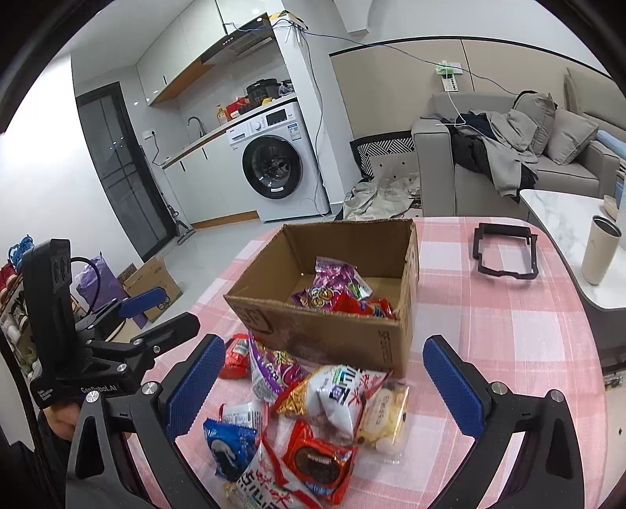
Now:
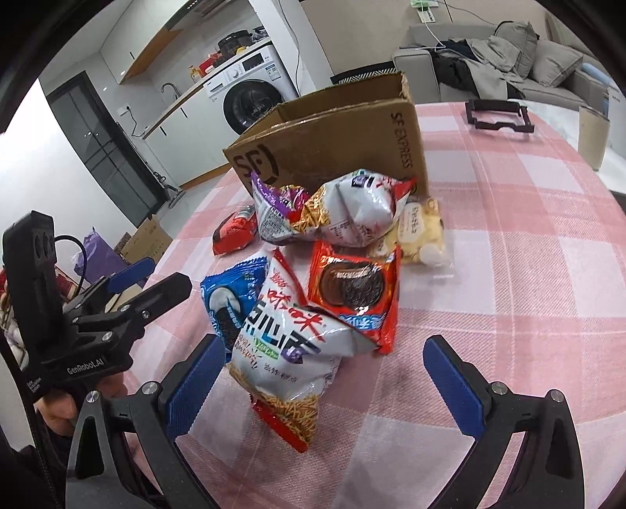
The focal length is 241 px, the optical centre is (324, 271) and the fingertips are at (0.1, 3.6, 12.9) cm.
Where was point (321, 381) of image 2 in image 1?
out of view
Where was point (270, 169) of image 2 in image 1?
[266, 326]
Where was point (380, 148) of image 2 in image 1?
[365, 347]
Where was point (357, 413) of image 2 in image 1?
out of view
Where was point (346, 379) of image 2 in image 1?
out of view
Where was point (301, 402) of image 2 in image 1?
out of view
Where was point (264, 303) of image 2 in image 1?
[253, 477]
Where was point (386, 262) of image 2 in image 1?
[343, 459]
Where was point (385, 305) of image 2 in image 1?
[337, 485]
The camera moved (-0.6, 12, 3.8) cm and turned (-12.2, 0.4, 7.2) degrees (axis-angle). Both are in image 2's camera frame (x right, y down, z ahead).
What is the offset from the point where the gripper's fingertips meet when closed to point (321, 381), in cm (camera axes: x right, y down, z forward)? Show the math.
Match in image 1: out of view, so can't triangulate
Estimated depth ≈ 12.4 cm
Right of the camera ≈ -0.2 cm
Down from the camera ≈ 6.1 cm
From the fingertips = (right, down, depth) - fingertips = (-0.2, 6.1, 12.4) - (0.1, 3.6, 12.9) = (-0.3, 2.5, -0.5) cm
Between the fingers? no
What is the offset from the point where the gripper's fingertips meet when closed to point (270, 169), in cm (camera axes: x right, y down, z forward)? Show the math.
Match in image 1: (266, 326)
Lens distortion: too large to triangulate
Estimated depth ≈ 23.2 cm
Right of the camera ≈ -5.7 cm
Down from the camera ≈ -10.7 cm
From the fingertips = (right, down, depth) - fingertips = (-5.7, -10.7, 23.2) - (0.1, 3.6, 12.9) = (-5.8, -14.3, 10.3) cm
Between the fingers? no
